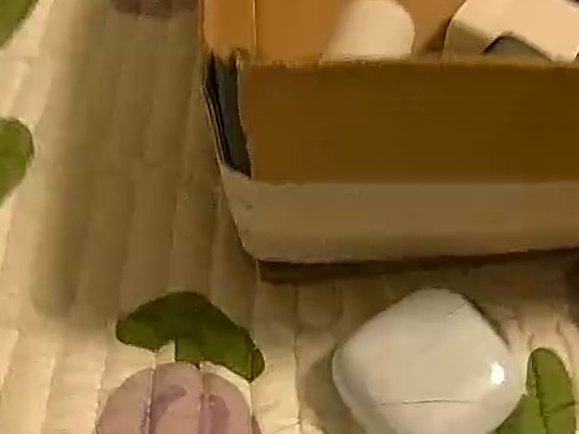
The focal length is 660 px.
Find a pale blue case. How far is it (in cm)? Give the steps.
Pixel: (427, 378)
Edge pixels: (362, 430), (492, 326)
Apparent size = √((492 - 362)² + (430 - 326)²) = 166 px
Actual size ≈ 5.0 cm
Distance = focal length · actual size / apparent size = 660 · 5.0 / 166 = 19.9 cm
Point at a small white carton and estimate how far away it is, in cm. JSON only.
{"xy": [523, 23], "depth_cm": 24.1}
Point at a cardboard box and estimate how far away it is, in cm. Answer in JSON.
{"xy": [529, 140], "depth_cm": 15.3}
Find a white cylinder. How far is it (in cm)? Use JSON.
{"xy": [370, 28], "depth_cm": 23.4}
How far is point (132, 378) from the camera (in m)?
0.19
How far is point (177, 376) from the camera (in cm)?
19.6
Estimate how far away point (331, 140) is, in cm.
15.2
